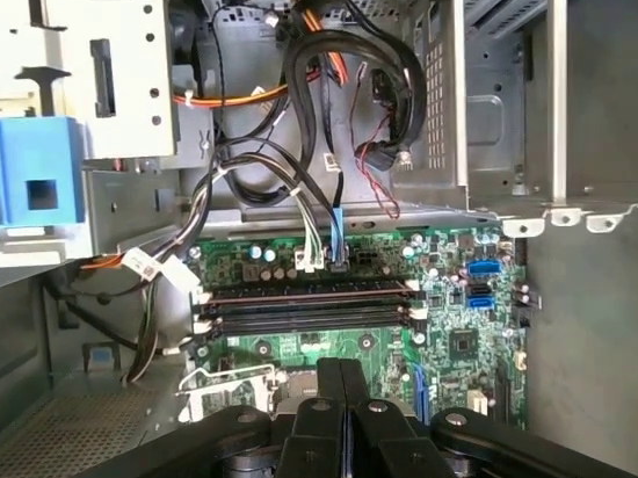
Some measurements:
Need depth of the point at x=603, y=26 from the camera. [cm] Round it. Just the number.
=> 24
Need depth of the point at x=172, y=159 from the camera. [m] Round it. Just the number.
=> 0.27
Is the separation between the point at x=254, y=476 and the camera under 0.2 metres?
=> yes
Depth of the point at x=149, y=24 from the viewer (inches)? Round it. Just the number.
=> 6
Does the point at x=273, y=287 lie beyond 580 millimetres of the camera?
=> no
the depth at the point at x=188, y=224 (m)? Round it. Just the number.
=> 0.29
